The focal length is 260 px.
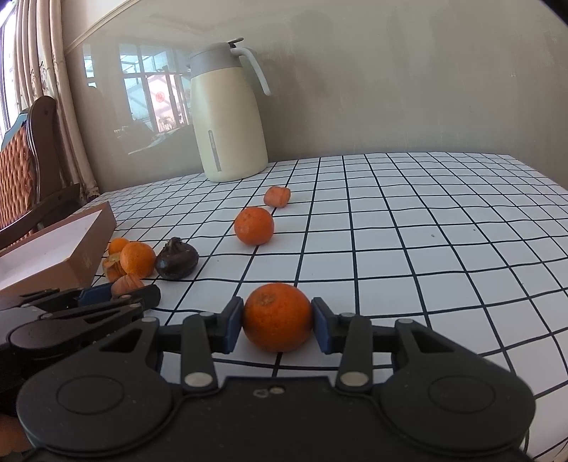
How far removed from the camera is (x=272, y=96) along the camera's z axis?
51.1 cm

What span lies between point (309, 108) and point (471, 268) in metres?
0.464

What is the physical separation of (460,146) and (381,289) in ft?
1.672

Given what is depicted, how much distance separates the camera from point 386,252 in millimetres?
217

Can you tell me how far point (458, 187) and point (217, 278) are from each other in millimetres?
336

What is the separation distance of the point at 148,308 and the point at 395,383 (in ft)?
0.635

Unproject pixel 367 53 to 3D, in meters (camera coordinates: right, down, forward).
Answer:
(0.185, -0.387, 0.421)

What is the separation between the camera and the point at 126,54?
496 mm

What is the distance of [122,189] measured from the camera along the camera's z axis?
657 millimetres

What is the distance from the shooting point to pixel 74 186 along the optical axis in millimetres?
640

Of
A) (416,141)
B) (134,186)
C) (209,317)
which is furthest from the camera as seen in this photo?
(134,186)

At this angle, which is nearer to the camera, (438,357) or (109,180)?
(438,357)

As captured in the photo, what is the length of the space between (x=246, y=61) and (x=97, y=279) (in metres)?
0.476

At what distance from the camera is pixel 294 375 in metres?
0.133

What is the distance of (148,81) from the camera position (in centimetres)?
53.2

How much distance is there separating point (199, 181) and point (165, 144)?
0.194 m

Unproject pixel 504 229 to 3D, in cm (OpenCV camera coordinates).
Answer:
(24.0, -1.3, 20.3)

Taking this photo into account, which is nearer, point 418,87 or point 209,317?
point 209,317

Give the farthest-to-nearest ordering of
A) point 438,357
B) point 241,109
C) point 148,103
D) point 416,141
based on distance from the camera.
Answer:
point 148,103 → point 416,141 → point 241,109 → point 438,357

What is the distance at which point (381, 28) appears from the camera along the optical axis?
0.383 m

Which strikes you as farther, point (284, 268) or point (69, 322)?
point (284, 268)

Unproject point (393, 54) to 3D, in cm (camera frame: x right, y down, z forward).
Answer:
(23.8, -38.6, 40.8)

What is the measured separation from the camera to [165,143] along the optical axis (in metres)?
0.616
